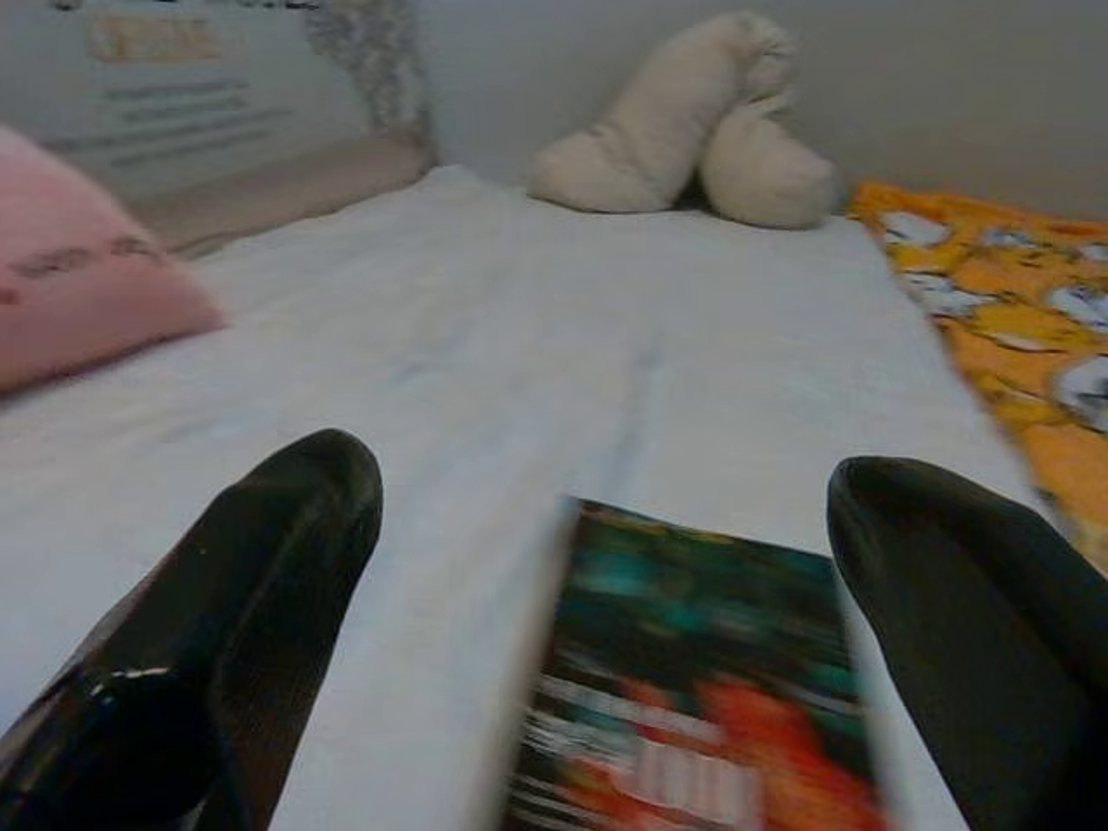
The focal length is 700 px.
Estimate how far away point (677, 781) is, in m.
0.236
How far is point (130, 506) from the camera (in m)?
0.363
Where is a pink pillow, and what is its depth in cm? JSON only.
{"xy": [90, 289], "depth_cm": 46.7}
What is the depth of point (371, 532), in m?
0.101
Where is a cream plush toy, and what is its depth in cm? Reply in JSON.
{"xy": [698, 104], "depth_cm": 100.2}
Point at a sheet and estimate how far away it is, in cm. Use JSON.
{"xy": [682, 367], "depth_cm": 57.0}
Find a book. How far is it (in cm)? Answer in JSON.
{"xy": [695, 705], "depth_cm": 26.3}
